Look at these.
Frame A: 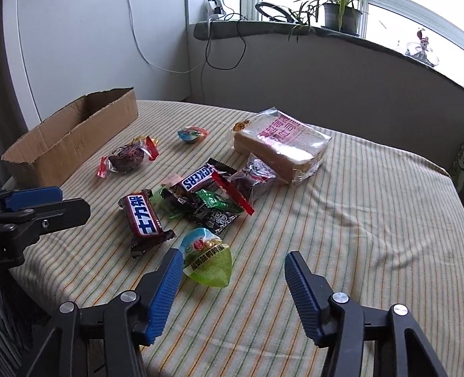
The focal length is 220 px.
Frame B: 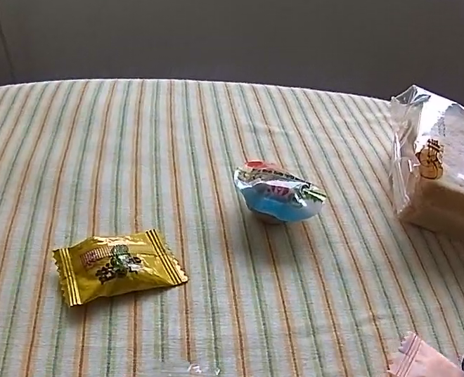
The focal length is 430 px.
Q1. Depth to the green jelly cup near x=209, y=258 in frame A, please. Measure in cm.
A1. That's 15cm.

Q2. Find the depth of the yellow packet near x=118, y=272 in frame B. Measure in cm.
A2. Around 15cm.

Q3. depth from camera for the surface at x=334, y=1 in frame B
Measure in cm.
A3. Close to 63cm.

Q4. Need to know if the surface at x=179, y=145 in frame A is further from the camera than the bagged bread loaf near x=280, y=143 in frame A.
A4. yes

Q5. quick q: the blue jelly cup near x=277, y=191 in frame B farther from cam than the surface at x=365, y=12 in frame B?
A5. no

